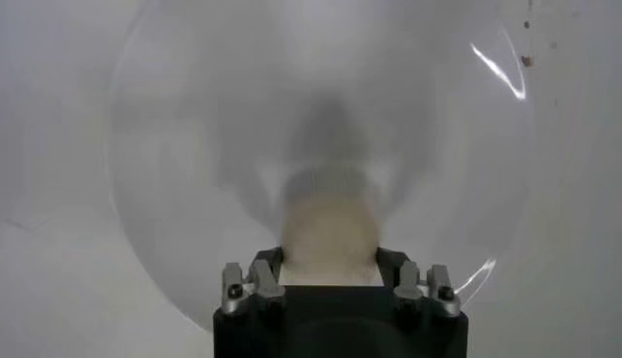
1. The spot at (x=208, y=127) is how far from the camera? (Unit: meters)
It's roughly 0.231 m from the lens.
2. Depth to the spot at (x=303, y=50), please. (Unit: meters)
About 0.236 m.
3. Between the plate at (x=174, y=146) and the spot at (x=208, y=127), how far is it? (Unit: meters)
That's roughly 0.027 m.
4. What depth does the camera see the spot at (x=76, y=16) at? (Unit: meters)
Roughly 0.221 m from the viewpoint.
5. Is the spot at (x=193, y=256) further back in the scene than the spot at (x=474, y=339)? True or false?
false
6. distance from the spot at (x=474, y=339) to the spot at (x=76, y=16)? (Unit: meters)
Roughly 0.406 m in a straight line.
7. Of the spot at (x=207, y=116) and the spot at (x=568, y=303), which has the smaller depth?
Closer: the spot at (x=207, y=116)
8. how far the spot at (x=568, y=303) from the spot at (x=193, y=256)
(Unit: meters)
Best guess: 0.334 m.
